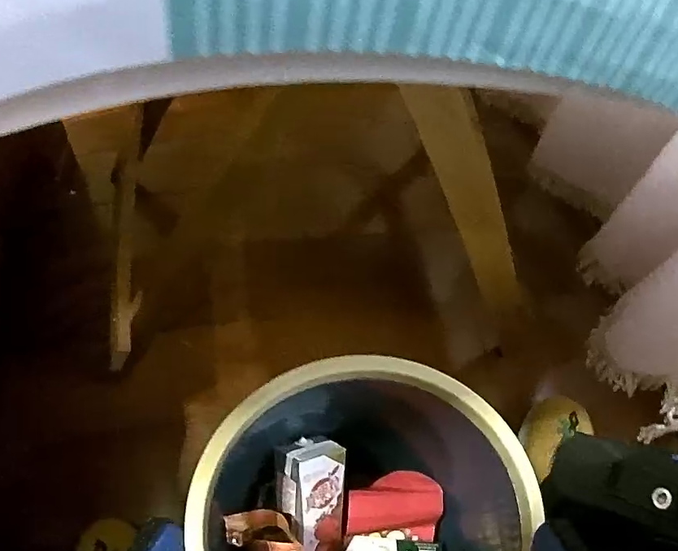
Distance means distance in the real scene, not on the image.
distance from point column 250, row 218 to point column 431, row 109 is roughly 0.485 m
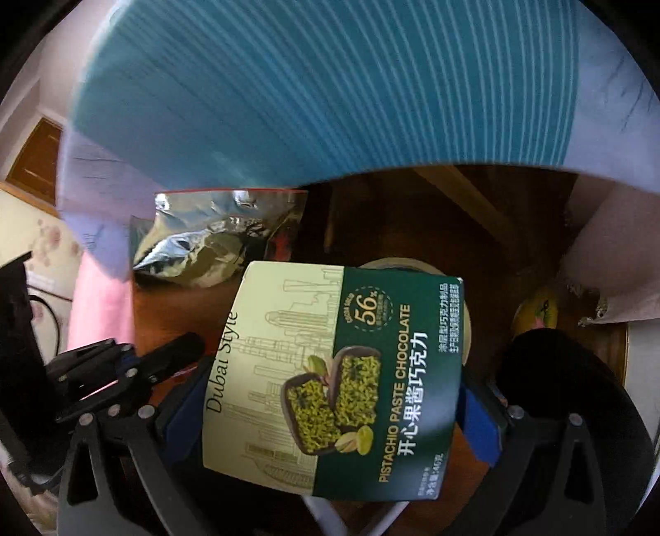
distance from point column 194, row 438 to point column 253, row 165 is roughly 0.122 m
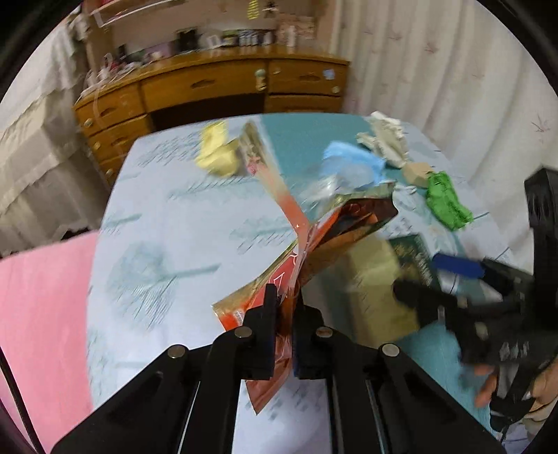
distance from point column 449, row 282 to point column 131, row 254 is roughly 0.360 m
